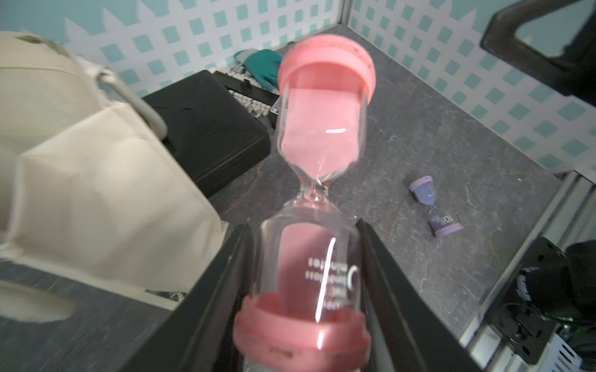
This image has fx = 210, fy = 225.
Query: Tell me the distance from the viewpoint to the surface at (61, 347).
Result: 283 millimetres
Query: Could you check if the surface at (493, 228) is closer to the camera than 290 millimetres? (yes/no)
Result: no
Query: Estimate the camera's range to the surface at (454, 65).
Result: 541 millimetres
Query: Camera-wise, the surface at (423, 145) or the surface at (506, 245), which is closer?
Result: the surface at (506, 245)
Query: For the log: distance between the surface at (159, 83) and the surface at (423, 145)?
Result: 641 millimetres
